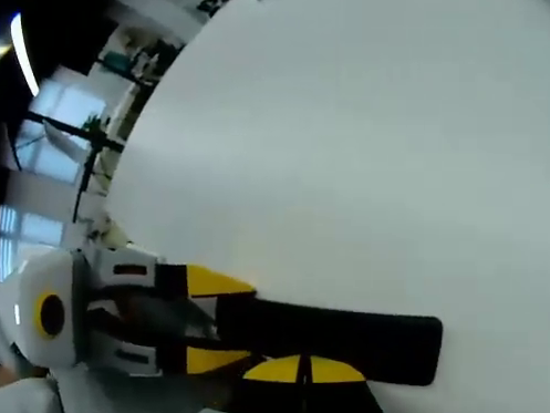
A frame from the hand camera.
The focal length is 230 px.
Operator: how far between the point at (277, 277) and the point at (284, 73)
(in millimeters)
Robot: About 214 millimeters.
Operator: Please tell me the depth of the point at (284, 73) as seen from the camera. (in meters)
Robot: 0.233 meters or so.
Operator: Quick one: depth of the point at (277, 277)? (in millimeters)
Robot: 158 millimeters, roughly.
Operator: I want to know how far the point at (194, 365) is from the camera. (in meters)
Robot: The camera is 0.107 meters from the point at (194, 365).
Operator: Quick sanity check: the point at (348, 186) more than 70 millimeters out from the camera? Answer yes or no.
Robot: Yes.
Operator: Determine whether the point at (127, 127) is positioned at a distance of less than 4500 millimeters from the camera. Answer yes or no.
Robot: Yes.
